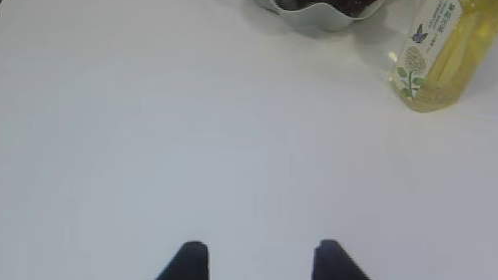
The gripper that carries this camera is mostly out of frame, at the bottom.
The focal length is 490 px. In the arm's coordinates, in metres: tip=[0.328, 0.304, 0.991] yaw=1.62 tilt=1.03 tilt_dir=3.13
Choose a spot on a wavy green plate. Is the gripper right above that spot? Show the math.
Wavy green plate: pixel (328, 18)
Where the gripper would land: below the image
Offset right in the image: about 0.093 m
Offset up in the image: about 0.368 m
Image right, in the arm's axes = (cos(yaw), sin(yaw)) = (cos(1.62), sin(1.62)) = (-0.049, 0.999)
Image up, in the arm's axes = (-sin(yaw), cos(yaw)) = (-0.999, -0.049)
Move = offset right * image right + offset up * image up = 0.093 * (-0.049, 0.999) + 0.368 * (-0.999, -0.049) = (-0.372, 0.075) m
Goal = tip + move = (0.328, 0.304) + (-0.372, 0.075) = (-0.044, 0.379) m
Length of the move = sqrt((-0.372)^2 + 0.075^2) = 0.379 m
Lined up (within 0.02 m)? 0.379 >= 0.02, so no
